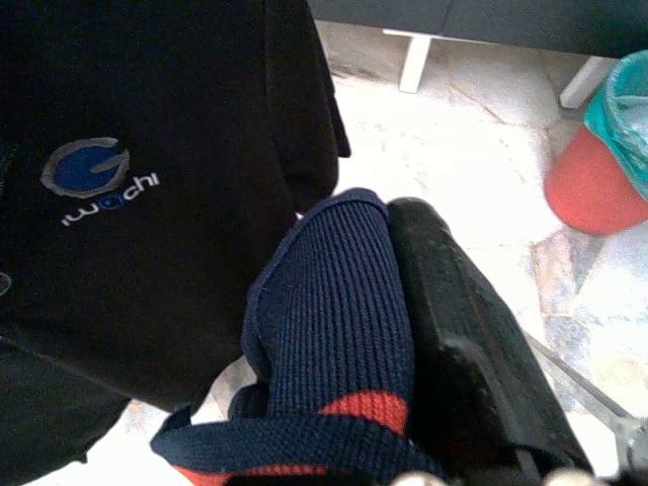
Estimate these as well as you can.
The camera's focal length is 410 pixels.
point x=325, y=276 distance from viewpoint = 6.6 centimeters
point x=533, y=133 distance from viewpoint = 92.9 centimeters
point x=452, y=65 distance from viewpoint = 100.6 centimeters
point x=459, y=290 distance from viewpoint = 6.4 centimeters
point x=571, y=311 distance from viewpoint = 76.6 centimeters
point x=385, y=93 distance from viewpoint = 95.9 centimeters
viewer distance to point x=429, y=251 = 7.0 centimeters
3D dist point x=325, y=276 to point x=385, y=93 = 96.9 centimeters
